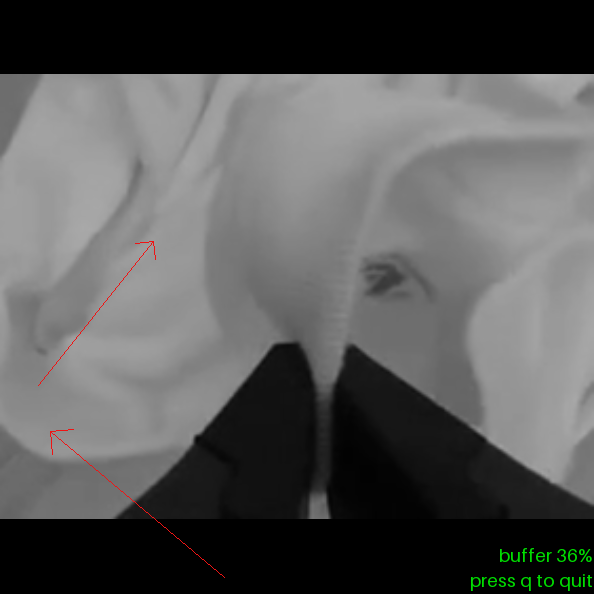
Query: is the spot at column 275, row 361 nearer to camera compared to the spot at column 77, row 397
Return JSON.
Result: {"answer": true}
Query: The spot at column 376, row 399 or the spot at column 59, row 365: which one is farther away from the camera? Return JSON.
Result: {"answer": "spot at column 59, row 365"}
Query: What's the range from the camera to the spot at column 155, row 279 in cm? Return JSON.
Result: {"answer_cm": 19}
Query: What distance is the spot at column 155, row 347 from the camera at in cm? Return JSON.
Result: {"answer_cm": 20}
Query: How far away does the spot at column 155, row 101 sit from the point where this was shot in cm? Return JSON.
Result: {"answer_cm": 18}
